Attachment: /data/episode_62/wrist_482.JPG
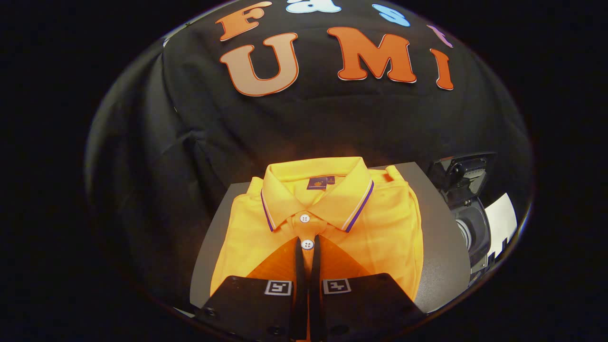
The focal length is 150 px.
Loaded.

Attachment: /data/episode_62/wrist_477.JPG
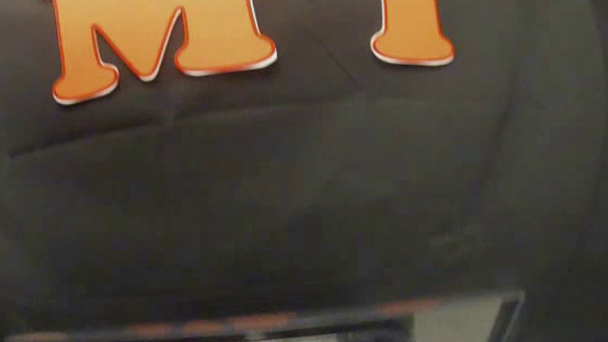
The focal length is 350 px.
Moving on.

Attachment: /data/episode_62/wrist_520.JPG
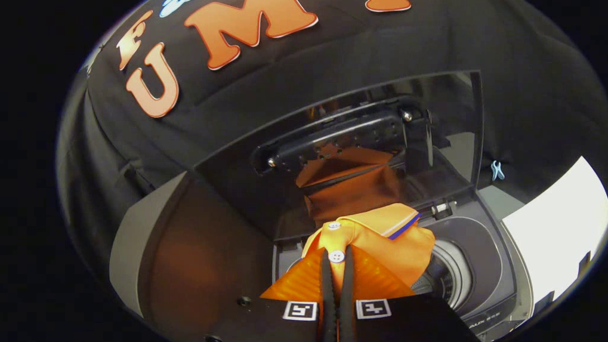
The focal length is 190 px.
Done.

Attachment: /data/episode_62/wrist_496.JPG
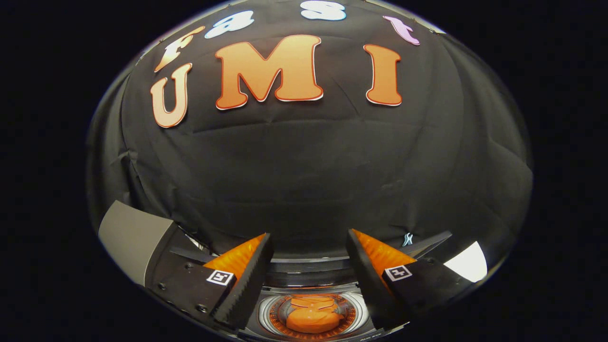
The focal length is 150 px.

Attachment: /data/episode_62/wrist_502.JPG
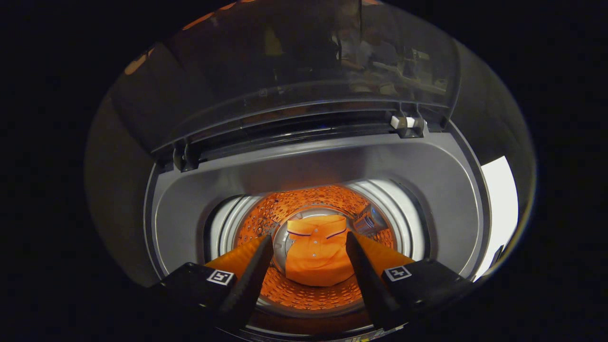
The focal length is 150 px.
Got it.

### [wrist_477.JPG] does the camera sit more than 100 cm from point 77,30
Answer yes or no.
no

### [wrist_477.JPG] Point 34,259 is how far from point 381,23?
They're about 87.6 cm apart.

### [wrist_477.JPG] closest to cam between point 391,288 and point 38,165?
The closer one is point 38,165.

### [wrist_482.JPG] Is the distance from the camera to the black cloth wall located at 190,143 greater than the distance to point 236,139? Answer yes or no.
no

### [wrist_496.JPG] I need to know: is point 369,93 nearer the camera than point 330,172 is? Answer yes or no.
yes

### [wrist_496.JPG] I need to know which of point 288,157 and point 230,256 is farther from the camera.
Point 288,157 is the more distant one.

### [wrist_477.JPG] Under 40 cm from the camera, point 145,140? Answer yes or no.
no

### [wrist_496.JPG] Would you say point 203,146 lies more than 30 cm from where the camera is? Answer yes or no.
yes

